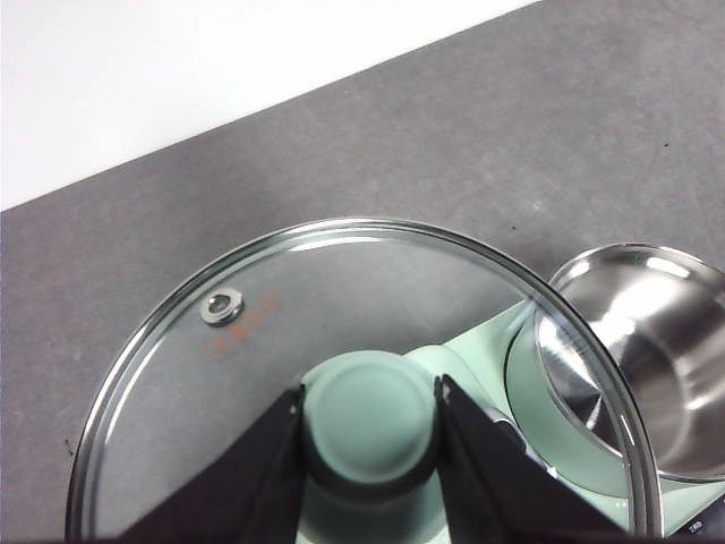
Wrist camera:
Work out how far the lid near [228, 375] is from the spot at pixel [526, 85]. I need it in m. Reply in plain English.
Close to 0.603 meters.
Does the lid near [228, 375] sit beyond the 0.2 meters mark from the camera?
no
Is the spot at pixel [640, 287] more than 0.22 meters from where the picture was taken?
yes
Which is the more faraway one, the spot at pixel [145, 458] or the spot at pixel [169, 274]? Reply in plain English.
I think the spot at pixel [169, 274].
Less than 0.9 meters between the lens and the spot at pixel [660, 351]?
yes
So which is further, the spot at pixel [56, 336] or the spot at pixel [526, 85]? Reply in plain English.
The spot at pixel [526, 85] is farther.
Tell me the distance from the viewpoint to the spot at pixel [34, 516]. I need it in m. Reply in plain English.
Approximately 0.398 meters.
